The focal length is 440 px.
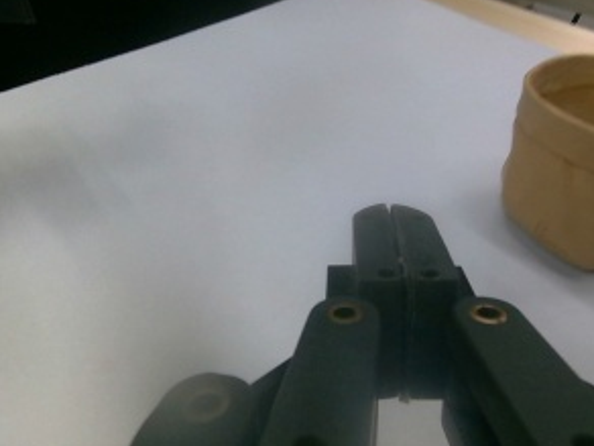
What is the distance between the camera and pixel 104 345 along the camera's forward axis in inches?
9.00

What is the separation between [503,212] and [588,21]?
4.865ft

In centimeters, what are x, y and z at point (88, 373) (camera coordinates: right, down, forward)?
(-9.6, 7.0, 21.9)

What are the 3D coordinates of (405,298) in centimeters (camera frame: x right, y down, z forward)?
(1.9, 1.3, 7.7)

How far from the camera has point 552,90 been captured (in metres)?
0.210

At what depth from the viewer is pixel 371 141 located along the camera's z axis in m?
0.306

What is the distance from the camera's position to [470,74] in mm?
345

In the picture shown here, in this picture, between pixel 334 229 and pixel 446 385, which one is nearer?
pixel 446 385

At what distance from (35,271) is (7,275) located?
0.052 feet

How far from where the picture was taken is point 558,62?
202mm

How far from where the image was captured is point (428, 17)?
431 millimetres

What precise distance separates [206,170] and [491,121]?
0.203 metres

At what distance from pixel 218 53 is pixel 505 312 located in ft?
1.413

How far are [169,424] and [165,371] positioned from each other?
6.62 inches

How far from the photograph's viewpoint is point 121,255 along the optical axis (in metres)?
0.270

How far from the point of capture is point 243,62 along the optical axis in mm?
421

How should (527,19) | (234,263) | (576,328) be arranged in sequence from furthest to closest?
(527,19)
(234,263)
(576,328)

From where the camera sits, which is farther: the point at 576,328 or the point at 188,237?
the point at 188,237

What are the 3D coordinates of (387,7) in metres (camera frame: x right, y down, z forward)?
(0.098, -0.234, 0.464)

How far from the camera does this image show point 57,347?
232 millimetres

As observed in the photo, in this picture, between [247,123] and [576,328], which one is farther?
[247,123]

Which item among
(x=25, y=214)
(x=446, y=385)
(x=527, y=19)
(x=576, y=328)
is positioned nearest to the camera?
(x=446, y=385)

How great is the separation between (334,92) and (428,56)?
9.6 centimetres
